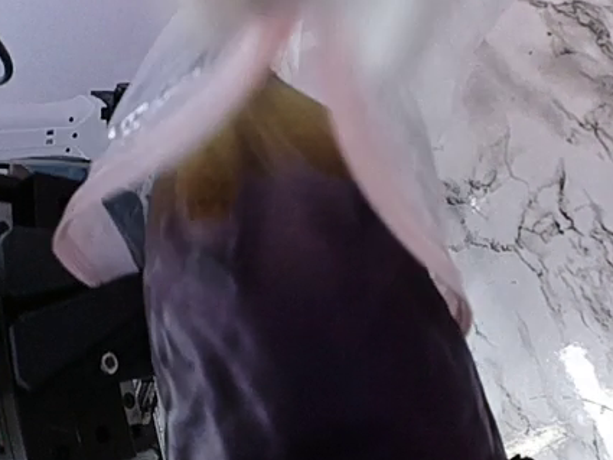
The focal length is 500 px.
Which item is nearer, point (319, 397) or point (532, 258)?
point (319, 397)

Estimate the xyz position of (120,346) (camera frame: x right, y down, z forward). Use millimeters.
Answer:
(-55, 34, 138)

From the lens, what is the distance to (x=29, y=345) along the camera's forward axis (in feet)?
0.39

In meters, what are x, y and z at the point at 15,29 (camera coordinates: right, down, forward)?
(-0.450, -0.308, 0.635)

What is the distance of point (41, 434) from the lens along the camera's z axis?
0.392 feet

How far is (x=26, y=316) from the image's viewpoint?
0.12 metres

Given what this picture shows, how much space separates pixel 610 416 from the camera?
17.8 centimetres

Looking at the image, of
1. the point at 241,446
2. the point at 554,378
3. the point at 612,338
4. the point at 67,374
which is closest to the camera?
the point at 241,446

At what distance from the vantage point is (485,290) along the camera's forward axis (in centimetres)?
24.6

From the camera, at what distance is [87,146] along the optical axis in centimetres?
50.1

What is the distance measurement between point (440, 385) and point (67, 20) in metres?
0.78

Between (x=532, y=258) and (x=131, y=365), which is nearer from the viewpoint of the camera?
(x=131, y=365)

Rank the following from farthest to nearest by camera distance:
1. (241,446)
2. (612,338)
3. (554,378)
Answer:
(554,378)
(612,338)
(241,446)

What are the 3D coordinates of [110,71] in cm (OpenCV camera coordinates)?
(-32.6, -26.3, 75.6)

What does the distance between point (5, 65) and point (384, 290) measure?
0.84m

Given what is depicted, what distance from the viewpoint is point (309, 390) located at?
2.80 inches

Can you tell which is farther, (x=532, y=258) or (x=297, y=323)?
(x=532, y=258)

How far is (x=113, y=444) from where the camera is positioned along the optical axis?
14.0cm

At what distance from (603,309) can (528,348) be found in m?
0.05

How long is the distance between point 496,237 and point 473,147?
0.167ft

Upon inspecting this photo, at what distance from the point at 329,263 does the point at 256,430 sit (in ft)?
0.10

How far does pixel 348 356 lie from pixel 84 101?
0.51 metres

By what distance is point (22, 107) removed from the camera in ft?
1.47
